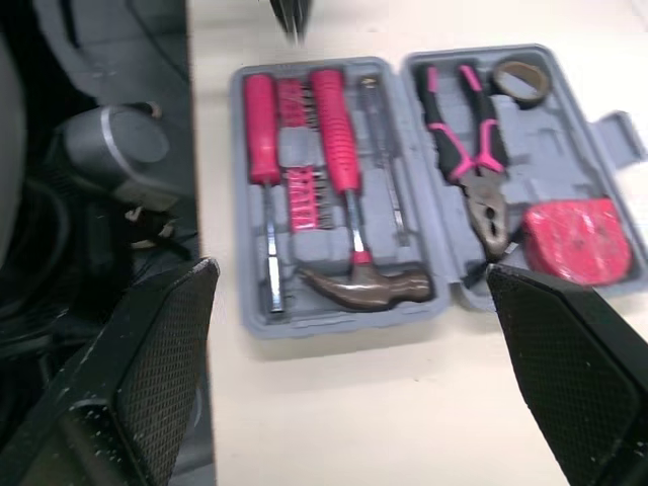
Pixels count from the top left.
Q: i need the depth for the spot at pixel [589, 164]
Give it in inches. Answer in JSON.
A: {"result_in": 10.3}
Q: camera distance: the spot at pixel [157, 351] less than the spot at pixel [407, 222]? Answer in JSON.
A: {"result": true}
Q: Straight-line distance, the spot at pixel [157, 351] to the spot at pixel [407, 222], in inches? Answer in JSON.
A: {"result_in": 7.7}
Q: Please report the distance between the lens and the spot at pixel [525, 60]. Give it in inches. Answer in JSON.
A: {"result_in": 11.7}
Q: Range to the spot at pixel [413, 342], in inches? Answer in JSON.
A: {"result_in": 9.2}
Q: How far into the scene is the spot at pixel [525, 234], counting from the camera, in inches? Answer in JSON.
A: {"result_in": 9.6}
